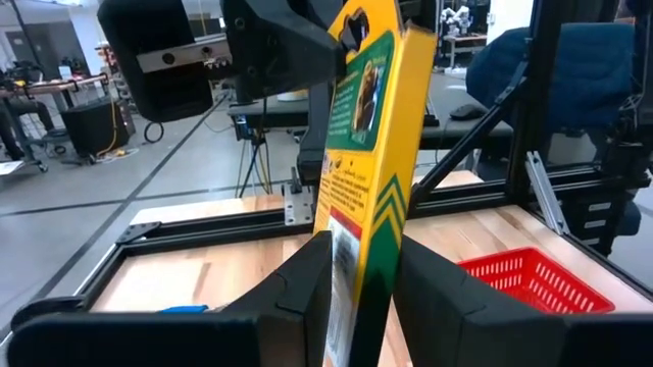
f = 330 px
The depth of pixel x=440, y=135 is 88 cm.
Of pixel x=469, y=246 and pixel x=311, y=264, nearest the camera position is pixel x=311, y=264.
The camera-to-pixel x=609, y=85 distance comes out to 117 cm.
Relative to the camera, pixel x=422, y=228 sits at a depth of 59 cm.
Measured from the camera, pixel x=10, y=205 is 280 cm away.
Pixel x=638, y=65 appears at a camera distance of 60 cm.
